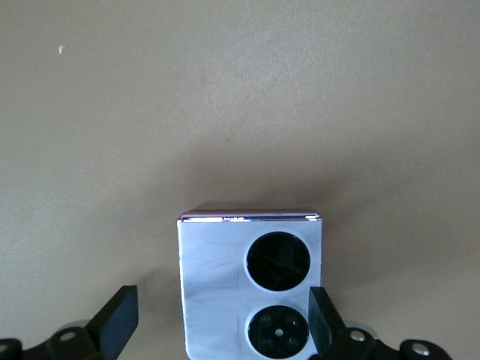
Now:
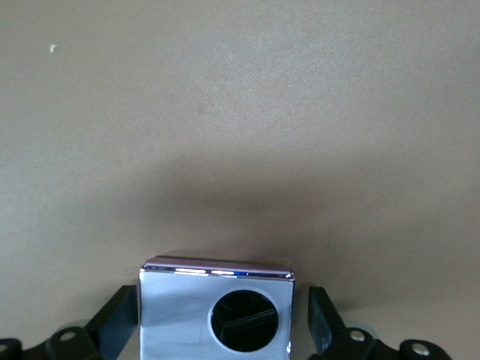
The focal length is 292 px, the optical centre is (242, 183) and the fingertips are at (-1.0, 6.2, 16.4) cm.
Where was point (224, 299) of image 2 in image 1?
[258, 242]
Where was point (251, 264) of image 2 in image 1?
[280, 210]
